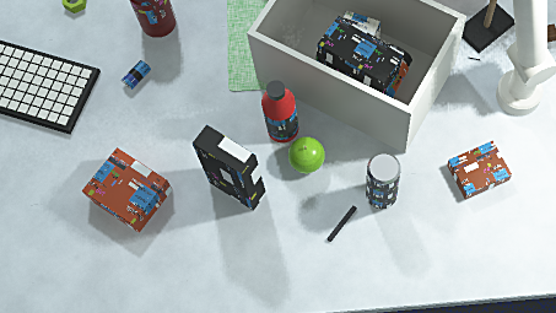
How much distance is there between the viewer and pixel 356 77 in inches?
56.92

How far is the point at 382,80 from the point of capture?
1.40m

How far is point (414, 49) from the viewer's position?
5.213 feet

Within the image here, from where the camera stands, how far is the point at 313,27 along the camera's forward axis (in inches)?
63.82

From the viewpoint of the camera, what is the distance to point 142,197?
1.48 meters

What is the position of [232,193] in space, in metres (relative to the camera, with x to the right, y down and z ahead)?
(-0.075, 0.061, 1.491)

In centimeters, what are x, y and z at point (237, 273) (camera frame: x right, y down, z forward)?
(-6.5, 19.0, 147.3)

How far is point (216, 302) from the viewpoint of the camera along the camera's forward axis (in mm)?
1458

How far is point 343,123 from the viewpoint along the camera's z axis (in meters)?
1.55

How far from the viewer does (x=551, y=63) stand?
4.539 feet

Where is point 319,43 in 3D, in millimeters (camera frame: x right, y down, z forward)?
(68, -183, 1427)

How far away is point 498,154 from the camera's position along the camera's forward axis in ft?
4.85
